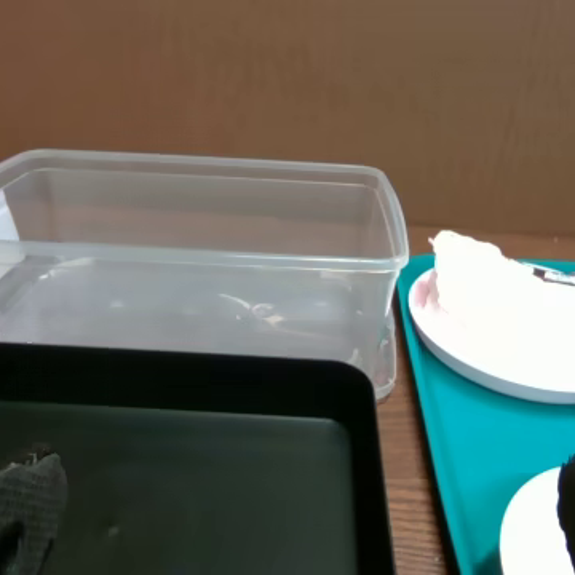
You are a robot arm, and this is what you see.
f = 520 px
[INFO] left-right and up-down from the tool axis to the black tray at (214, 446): Left: 6 cm, down: 15 cm.
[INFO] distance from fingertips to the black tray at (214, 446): 23 cm.
